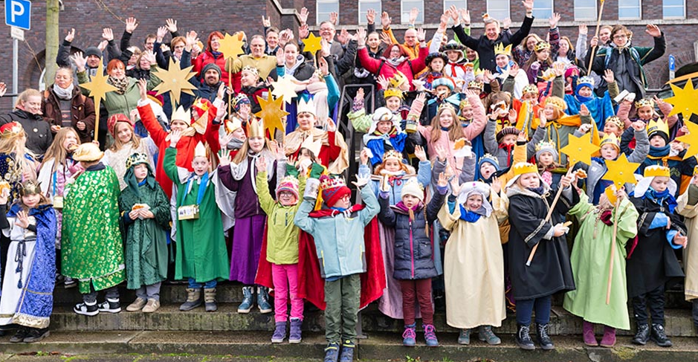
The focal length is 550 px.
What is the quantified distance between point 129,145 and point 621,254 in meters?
5.10

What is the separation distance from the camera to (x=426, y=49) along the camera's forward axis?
8.06 metres

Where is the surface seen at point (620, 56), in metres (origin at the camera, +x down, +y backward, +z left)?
(-1.79, -7.96, -3.90)

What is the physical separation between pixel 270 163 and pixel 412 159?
1.78 m

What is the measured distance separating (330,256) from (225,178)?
4.64 ft

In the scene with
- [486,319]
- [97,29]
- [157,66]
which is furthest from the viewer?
[97,29]

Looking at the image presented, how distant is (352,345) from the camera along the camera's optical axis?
4.88 meters

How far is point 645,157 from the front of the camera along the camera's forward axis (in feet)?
19.2

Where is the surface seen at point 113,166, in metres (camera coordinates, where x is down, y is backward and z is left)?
(-0.16, -5.92, 2.53)

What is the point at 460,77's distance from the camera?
7.68 m

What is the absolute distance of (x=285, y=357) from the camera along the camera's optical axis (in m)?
5.01

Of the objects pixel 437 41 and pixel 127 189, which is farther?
pixel 437 41

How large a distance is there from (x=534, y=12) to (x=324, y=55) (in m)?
16.9

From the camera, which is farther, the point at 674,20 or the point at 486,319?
the point at 674,20

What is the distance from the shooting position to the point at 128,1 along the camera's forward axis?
691 inches

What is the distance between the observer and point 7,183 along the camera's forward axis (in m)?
5.27

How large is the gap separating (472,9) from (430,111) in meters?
16.4

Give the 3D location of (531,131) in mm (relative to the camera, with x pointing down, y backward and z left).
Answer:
(-600, -6768, -2225)

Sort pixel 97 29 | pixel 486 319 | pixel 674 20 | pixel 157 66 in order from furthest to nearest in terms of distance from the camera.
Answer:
pixel 674 20
pixel 97 29
pixel 157 66
pixel 486 319

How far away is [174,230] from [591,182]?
4301mm

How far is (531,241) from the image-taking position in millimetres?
4930

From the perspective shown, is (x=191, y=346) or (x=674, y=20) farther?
(x=674, y=20)

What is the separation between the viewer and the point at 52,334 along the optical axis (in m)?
5.43
